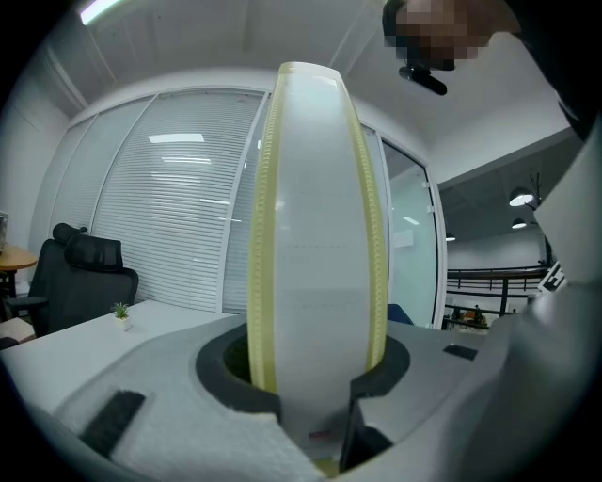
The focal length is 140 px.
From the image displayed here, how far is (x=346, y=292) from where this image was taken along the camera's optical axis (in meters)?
0.061

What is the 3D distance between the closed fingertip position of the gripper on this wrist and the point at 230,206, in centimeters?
73.6

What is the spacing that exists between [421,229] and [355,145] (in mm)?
1743

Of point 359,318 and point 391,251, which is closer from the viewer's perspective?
point 359,318

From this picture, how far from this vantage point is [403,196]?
122.4cm

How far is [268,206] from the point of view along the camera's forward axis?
0.212 ft

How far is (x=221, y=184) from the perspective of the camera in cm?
70.3

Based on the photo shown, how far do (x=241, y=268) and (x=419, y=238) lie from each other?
5.339 feet

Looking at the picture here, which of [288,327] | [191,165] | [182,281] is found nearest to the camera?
[288,327]

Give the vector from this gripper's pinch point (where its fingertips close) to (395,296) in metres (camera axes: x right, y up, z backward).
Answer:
(0.819, -0.433, -0.941)

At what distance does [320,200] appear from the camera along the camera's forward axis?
67 mm

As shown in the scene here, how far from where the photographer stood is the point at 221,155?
2.352ft

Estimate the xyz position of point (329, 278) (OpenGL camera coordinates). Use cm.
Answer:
(1.3, -1.7, -6.3)

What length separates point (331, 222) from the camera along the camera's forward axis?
6.5 centimetres

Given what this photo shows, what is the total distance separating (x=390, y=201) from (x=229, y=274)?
49.14 inches

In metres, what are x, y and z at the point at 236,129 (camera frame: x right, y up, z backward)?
(-0.427, 0.744, -0.761)

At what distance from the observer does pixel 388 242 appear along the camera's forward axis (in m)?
0.966

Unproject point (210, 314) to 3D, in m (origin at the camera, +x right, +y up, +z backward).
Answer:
(-0.443, -0.368, -0.583)

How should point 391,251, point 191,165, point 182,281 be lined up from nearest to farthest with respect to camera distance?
point 182,281 < point 191,165 < point 391,251

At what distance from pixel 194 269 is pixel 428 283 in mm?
2053

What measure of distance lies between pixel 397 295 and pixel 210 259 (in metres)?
1.429

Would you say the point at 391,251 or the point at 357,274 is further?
the point at 391,251

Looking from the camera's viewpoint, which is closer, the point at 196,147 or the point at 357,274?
the point at 357,274

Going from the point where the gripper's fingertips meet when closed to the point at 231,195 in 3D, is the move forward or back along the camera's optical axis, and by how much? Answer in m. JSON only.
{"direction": "forward", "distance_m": 0.596}

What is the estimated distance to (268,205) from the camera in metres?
0.065

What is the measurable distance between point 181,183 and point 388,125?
2080mm

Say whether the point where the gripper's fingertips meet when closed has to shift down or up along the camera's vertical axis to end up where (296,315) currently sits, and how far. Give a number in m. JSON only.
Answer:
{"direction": "up", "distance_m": 0.019}
